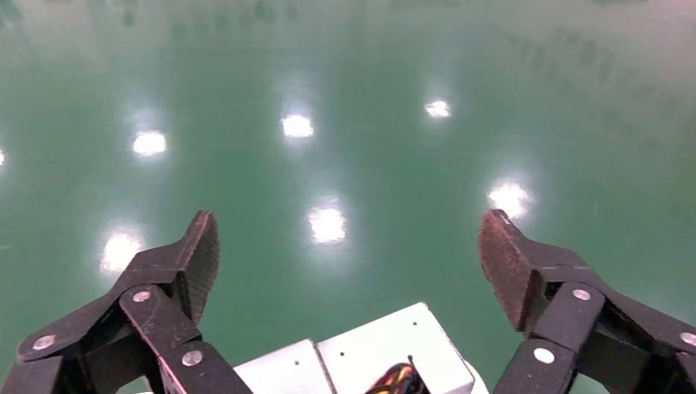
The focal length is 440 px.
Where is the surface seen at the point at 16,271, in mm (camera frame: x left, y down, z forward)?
(684, 154, 858)

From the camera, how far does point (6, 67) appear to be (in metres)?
1.487

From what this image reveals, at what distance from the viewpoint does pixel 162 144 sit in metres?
1.217

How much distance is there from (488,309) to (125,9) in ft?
6.561

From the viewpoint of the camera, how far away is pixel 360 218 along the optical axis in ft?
3.461

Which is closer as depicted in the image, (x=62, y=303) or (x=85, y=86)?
(x=62, y=303)

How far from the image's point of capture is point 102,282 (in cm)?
86.0

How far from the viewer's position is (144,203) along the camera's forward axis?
103.6 cm

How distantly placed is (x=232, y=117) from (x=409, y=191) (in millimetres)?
597

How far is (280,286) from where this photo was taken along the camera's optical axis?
891 millimetres

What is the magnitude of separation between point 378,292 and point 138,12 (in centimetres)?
178.0

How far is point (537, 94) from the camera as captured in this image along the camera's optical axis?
1588 mm

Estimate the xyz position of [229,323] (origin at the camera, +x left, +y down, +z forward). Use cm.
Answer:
(22.5, 23.9, 81.7)

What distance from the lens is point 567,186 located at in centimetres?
120.7

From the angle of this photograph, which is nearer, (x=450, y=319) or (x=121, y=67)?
(x=450, y=319)

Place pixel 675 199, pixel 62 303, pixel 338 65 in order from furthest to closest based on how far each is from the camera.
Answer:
pixel 338 65
pixel 675 199
pixel 62 303

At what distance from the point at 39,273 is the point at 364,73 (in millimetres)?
1202

